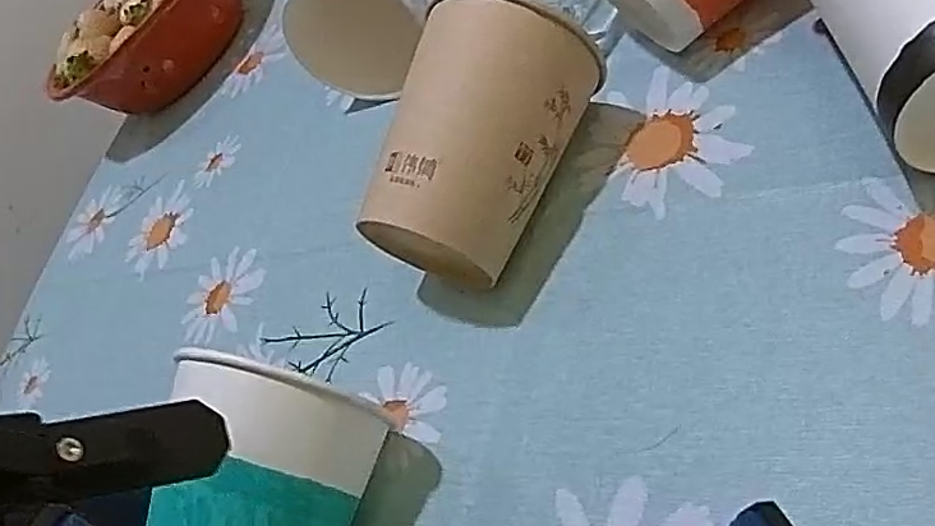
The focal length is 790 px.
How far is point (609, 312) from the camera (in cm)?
23.8
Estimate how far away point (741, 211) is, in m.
0.226
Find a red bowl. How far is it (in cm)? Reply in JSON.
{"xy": [197, 18], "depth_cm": 51.0}
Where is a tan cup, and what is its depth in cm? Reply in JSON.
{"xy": [502, 75], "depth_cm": 24.2}
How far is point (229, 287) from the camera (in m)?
0.376
